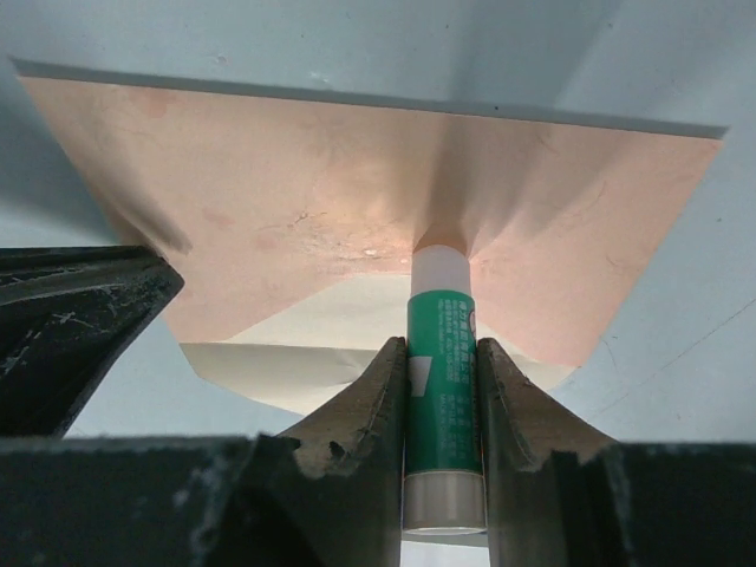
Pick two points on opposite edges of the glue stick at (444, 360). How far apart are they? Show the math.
Physical size ~ 7.6 cm
Endpoints: (444, 246), (444, 534)
Apparent size = 534 - 246 = 288 px
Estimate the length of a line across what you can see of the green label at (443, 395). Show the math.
Physical size ~ 4.7 cm
Endpoints: (443, 291), (443, 469)
Apparent size = 469 - 291 = 178 px
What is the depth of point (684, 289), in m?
0.17
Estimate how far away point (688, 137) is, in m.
0.12
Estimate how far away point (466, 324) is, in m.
0.14
